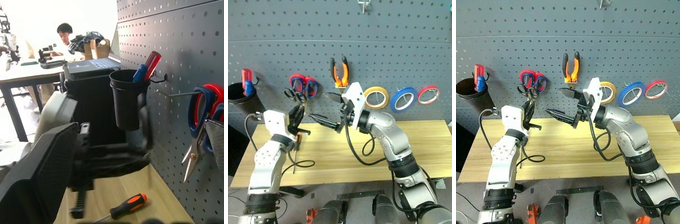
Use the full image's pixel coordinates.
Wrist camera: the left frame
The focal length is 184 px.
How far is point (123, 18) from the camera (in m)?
0.525
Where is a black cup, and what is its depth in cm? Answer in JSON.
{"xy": [128, 98], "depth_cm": 34.9}
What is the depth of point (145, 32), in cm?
40.6
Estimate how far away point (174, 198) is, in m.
0.412
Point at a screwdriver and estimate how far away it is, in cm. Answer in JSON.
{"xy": [118, 211], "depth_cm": 38.0}
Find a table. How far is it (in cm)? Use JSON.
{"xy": [164, 208], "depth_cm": 39.2}
